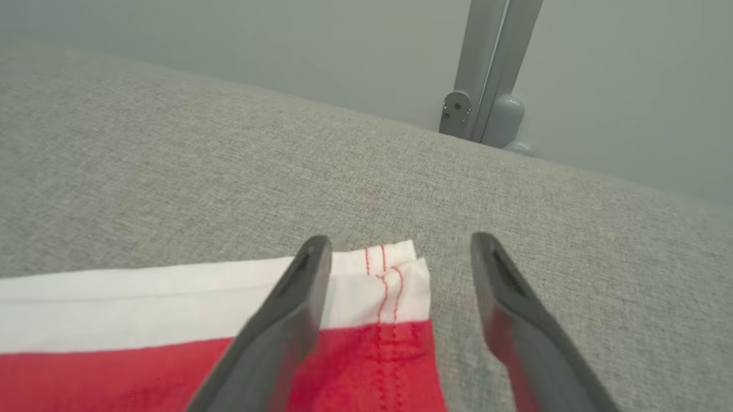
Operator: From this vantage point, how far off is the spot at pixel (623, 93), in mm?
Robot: about 343 millimeters
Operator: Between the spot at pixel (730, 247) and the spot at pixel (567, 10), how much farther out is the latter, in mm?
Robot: about 164 millimeters
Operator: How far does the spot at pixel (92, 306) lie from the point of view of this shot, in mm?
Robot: about 123 millimeters
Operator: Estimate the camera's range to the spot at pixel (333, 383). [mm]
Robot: about 109 millimeters
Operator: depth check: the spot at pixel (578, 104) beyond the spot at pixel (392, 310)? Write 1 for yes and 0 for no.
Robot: 1
